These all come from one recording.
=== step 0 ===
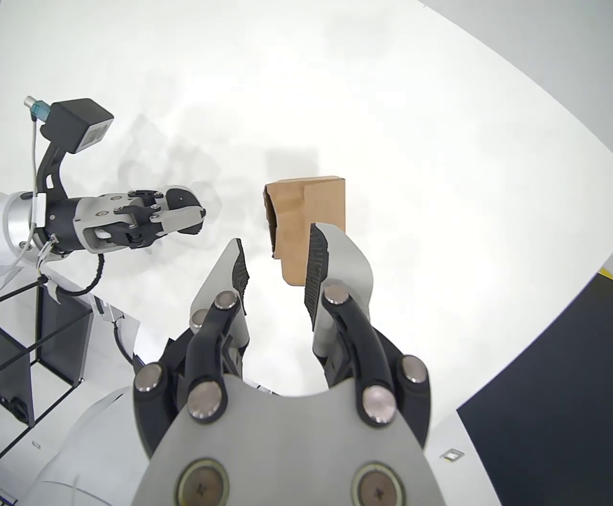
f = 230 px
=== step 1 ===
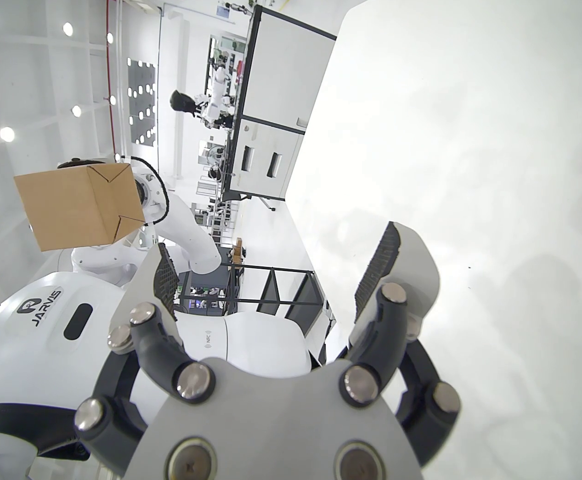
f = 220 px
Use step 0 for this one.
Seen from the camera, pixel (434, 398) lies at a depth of 0.40 m.
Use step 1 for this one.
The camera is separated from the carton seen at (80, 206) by 0.20 m.
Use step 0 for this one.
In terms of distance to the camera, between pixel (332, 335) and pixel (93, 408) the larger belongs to pixel (93, 408).
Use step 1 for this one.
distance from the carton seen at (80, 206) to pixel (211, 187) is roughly 6.38 m
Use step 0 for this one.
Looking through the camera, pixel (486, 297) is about 0.33 m away.
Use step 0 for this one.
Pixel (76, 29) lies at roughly 0.27 m from the camera.
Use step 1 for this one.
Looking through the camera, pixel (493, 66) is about 0.22 m away.
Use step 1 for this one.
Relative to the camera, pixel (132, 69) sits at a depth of 5.08 m.
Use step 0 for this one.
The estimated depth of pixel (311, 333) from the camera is 0.39 m.
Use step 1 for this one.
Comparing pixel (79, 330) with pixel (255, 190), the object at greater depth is pixel (255, 190).
